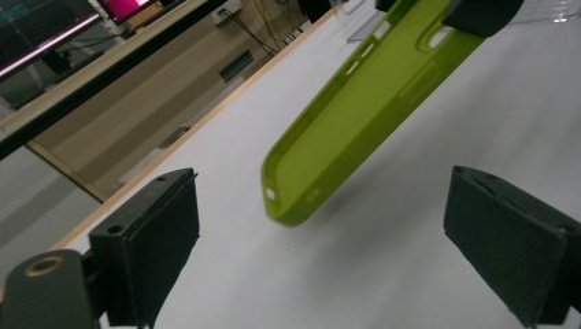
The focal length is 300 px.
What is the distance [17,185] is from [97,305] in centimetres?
144.9

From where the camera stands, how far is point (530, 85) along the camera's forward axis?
0.673 feet

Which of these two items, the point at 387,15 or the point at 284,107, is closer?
the point at 387,15

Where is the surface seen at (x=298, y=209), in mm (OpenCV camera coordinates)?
(3, 22, 148)

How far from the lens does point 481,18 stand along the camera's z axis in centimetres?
11.3

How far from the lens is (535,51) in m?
0.228

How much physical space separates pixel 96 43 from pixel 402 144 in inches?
85.21

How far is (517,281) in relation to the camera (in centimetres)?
6.7

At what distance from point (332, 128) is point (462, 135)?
0.314 feet

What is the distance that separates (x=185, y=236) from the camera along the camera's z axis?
8.7cm

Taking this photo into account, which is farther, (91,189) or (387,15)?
(91,189)

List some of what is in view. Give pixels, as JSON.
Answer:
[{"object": "lime-green soft plastic phone case", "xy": [363, 115]}]

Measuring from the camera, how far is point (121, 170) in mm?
1353

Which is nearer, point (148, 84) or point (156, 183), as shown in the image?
point (156, 183)

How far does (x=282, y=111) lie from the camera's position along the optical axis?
0.360 metres

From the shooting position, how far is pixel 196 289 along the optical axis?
0.218 m

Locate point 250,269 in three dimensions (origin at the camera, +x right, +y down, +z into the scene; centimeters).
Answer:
(-2.9, 7.3, 20.8)

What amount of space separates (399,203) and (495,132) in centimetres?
7.8
